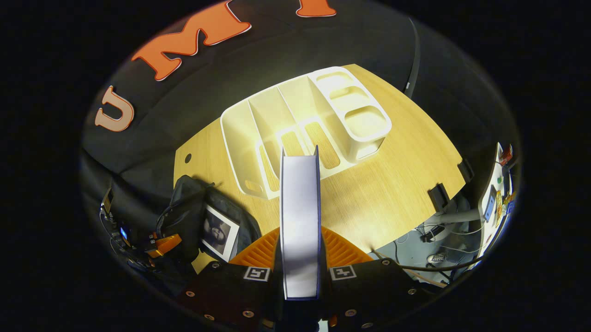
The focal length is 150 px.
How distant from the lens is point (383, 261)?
2.42 inches

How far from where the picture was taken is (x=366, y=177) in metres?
0.343

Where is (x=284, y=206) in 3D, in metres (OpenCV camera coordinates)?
(-0.009, 0.030, 0.106)

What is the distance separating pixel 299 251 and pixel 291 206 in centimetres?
4.1

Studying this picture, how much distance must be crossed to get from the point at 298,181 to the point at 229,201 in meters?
0.367

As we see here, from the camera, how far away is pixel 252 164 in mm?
406

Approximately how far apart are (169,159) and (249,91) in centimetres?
59.4

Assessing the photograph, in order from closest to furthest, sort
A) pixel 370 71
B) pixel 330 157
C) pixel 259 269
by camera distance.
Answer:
pixel 259 269 → pixel 330 157 → pixel 370 71

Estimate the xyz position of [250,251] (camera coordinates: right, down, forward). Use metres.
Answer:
(-0.035, 0.070, 0.093)

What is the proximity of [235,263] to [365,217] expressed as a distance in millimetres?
321

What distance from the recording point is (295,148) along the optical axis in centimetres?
43.1

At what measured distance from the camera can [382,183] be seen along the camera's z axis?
0.325m

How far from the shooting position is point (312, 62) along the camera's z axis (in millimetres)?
427

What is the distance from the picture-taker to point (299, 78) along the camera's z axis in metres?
0.283

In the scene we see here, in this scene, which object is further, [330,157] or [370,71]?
[370,71]

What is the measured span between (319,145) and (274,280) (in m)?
0.388

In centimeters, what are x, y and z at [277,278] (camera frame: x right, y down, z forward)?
(-1.1, 7.1, 6.4)

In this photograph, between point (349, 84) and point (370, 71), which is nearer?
point (349, 84)

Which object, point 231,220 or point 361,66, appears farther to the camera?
point 361,66

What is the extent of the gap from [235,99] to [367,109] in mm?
513

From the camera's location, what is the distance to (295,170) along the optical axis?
0.111 m

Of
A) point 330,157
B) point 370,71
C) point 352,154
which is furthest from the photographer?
point 370,71

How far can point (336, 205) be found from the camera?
0.345 metres
